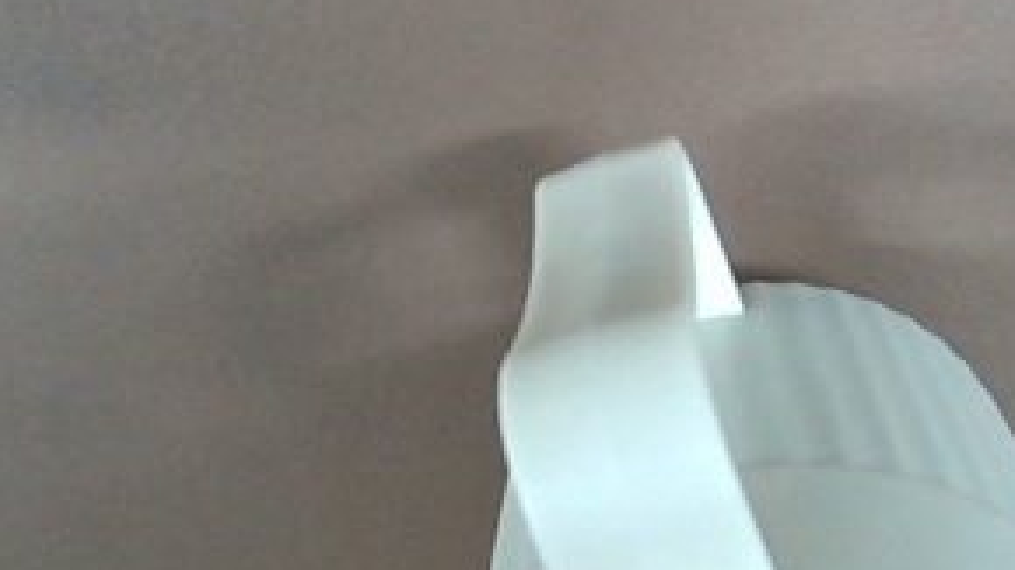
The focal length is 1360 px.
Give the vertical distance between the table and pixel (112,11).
0 millimeters
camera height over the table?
205 millimeters
